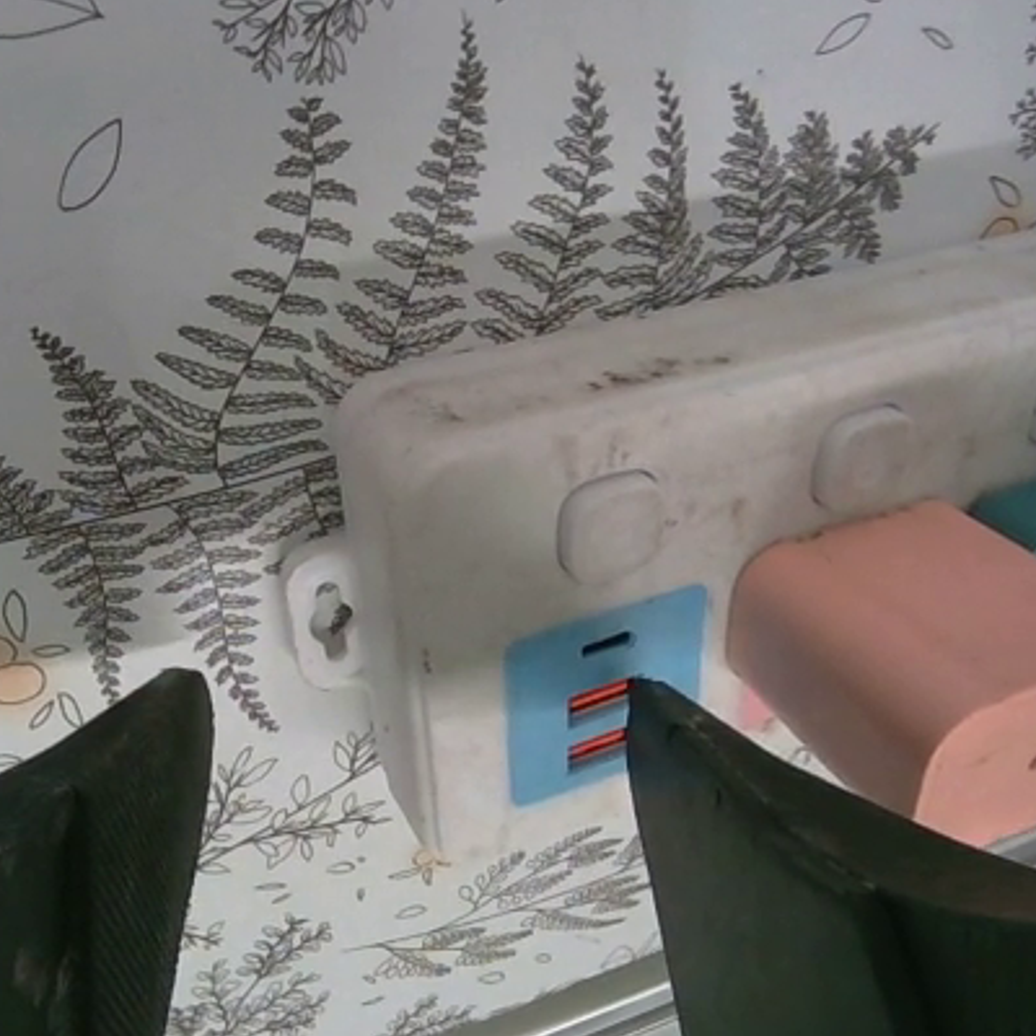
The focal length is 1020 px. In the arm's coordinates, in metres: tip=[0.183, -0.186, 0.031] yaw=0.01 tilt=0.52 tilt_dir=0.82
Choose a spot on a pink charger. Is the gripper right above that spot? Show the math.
Pink charger: at (977, 692)
Going straight down, the gripper lands at: (415, 694)
Offset right in the image ~ 0.054 m
Offset up in the image ~ 0.017 m
Image right, in the arm's axes = (cos(yaw), sin(yaw)) = (cos(0.01), sin(0.01)) = (1.000, 0.010)
Image up, in the arm's axes = (-sin(yaw), cos(yaw)) = (-0.010, 1.000)
Move = offset right * image right + offset up * image up = 0.054 * (1.000, 0.010) + 0.017 * (-0.010, 1.000) = (0.054, 0.018) m
New position = tip + move = (0.183, -0.186) + (0.054, 0.018) = (0.237, -0.168) m
Length of the move = sqrt(0.054**2 + 0.018**2) = 0.057 m
Lined up (within 0.02 m)? 0.057 >= 0.02, so no
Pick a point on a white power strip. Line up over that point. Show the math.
White power strip: at (576, 475)
Going straight down, the gripper lands at: (415, 694)
Offset right in the image ~ 0.019 m
Offset up in the image ~ 0.036 m
Image right, in the arm's axes = (cos(yaw), sin(yaw)) = (cos(0.01), sin(0.01)) = (1.000, 0.010)
Image up, in the arm's axes = (-sin(yaw), cos(yaw)) = (-0.010, 1.000)
Move = offset right * image right + offset up * image up = 0.019 * (1.000, 0.010) + 0.036 * (-0.010, 1.000) = (0.019, 0.036) m
New position = tip + move = (0.183, -0.186) + (0.019, 0.036) = (0.202, -0.150) m
Length of the move = sqrt(0.019**2 + 0.036**2) = 0.041 m
Lined up to begin with (within 0.02 m)? 0.041 >= 0.02, so no
